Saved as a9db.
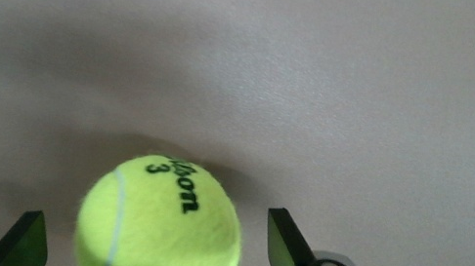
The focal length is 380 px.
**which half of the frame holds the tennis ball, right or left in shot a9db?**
left

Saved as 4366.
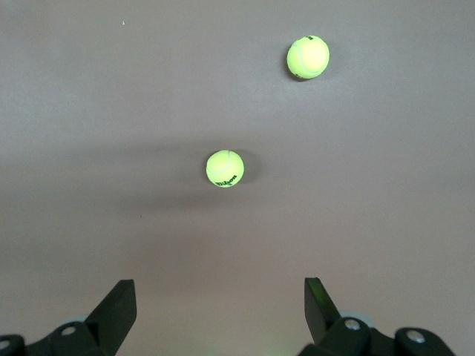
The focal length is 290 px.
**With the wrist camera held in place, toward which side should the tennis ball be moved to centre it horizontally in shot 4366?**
left

